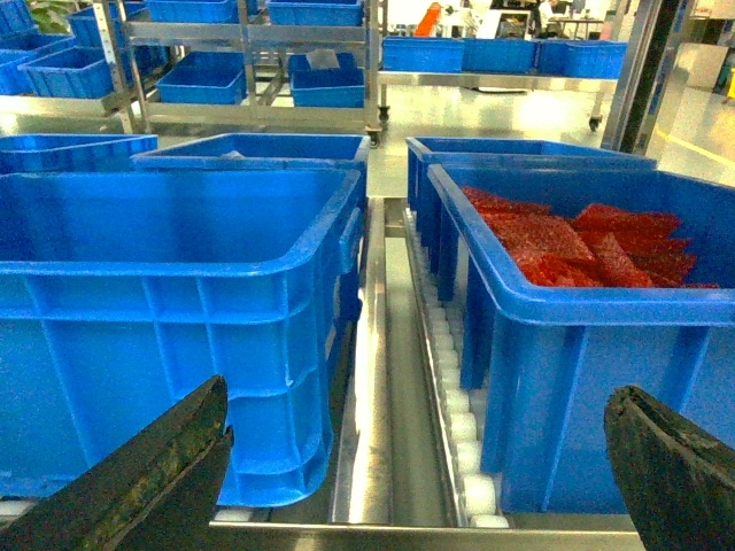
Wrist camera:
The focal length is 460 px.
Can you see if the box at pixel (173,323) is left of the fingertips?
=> Yes
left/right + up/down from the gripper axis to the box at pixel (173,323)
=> 11.6 cm left; 6.8 cm down
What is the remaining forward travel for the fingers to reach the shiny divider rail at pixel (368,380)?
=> About 26.8 cm
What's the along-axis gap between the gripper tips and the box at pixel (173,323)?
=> About 12.1 cm
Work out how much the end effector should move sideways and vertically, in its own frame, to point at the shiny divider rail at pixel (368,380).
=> 2.0 cm left; 23.8 cm down
